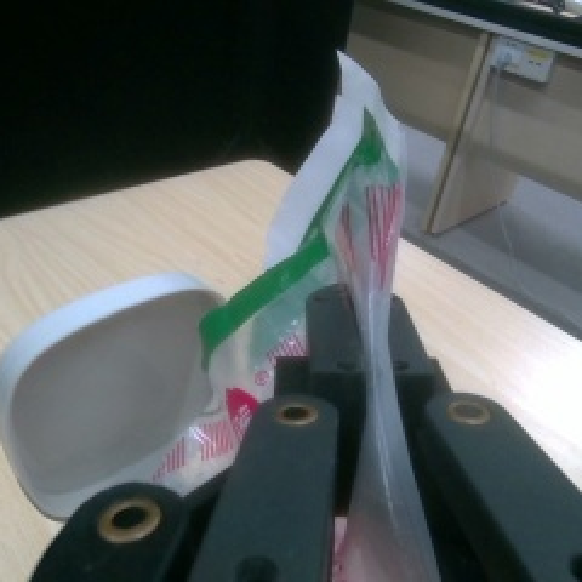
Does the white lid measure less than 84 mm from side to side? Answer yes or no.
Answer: yes
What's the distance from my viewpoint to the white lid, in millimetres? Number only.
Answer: 156
